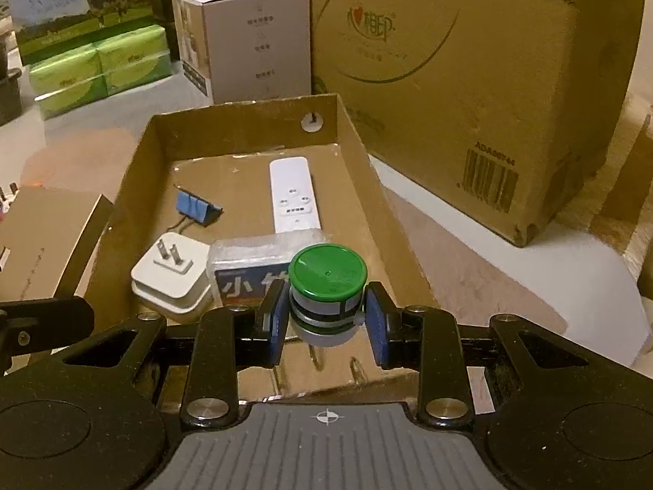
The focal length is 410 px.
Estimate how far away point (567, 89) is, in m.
0.255
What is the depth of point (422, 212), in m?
0.384
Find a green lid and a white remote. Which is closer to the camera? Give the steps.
Green lid: pixel (326, 272), depth ≈ 13.6 cm
White remote: pixel (295, 211), depth ≈ 36.1 cm
Comparison: 13.6 < 36.1
Closer to the camera: green lid
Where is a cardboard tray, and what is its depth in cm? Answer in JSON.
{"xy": [217, 152], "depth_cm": 46.0}
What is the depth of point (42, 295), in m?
0.127
